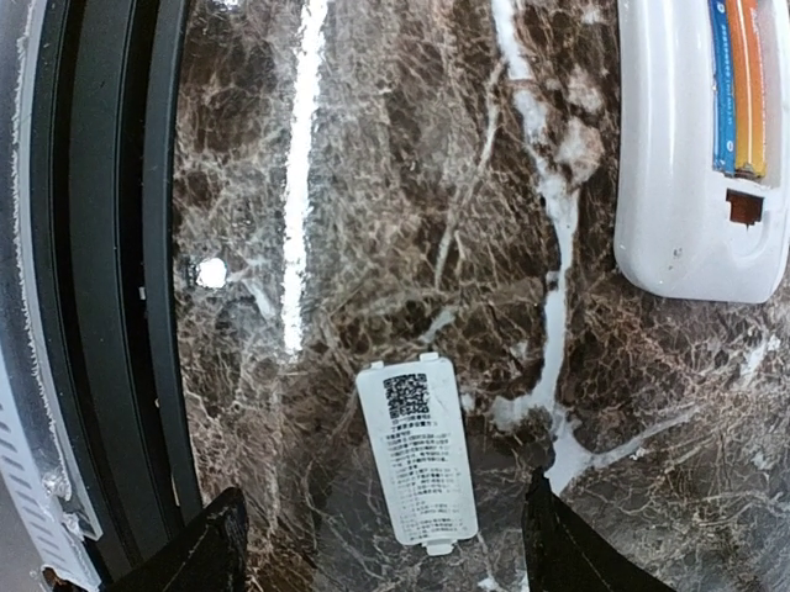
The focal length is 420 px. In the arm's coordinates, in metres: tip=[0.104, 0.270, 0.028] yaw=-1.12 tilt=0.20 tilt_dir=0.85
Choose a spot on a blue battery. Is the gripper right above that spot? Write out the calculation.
Blue battery: at (725, 160)
Going straight down, the gripper lands at: (388, 481)
Offset right in the picture ~ 0.070 m
Offset up in the picture ~ 0.084 m
Picture right, in the arm's axes = (cos(yaw), sin(yaw)) = (cos(-1.12), sin(-1.12)) = (0.436, -0.900)
Picture up, in the arm's axes = (-sin(yaw), cos(yaw)) = (0.900, 0.436)
Move = offset right * picture right + offset up * picture up = 0.070 * (0.436, -0.900) + 0.084 * (0.900, 0.436) = (0.106, -0.026) m
New position = tip + move = (0.104, 0.270) + (0.106, -0.026) = (0.210, 0.244) m
Length of the move = sqrt(0.106**2 + (-0.026)**2) = 0.109 m
Lined up (within 0.02 m)? 0.109 >= 0.02, so no
